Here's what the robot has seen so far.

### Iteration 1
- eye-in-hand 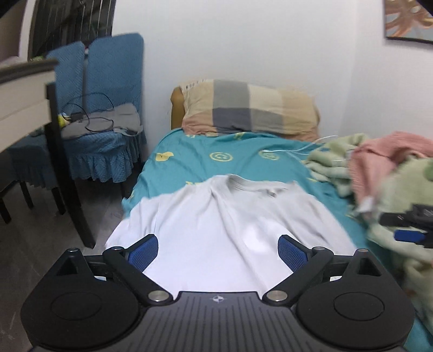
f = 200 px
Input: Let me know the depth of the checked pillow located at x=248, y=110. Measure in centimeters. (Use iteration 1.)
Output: 81.8cm.

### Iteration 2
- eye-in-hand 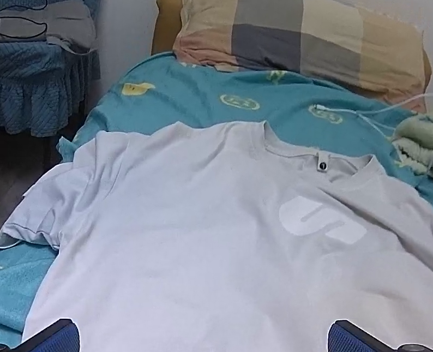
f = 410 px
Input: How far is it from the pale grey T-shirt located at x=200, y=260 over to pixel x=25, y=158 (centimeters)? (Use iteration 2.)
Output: 104.6cm.

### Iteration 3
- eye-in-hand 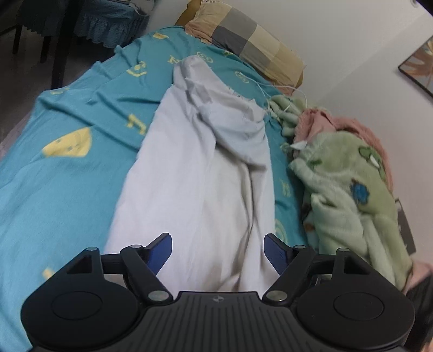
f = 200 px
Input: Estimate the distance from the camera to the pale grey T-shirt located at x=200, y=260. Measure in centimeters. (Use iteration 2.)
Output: 33.5cm.
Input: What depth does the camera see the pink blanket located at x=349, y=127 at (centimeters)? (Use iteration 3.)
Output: 57.4cm.
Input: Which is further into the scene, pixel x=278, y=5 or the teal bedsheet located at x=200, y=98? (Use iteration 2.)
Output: Pixel x=278, y=5.
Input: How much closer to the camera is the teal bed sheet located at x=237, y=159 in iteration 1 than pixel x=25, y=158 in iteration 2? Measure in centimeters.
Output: 59.7cm.
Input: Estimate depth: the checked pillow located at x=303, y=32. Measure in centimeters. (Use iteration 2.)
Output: 96.5cm.
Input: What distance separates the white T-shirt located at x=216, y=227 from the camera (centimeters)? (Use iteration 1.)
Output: 32.0cm.
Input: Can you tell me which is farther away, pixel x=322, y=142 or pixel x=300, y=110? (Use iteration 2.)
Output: Pixel x=300, y=110.
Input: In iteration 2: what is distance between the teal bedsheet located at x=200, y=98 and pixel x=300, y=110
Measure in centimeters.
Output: 20.3cm.
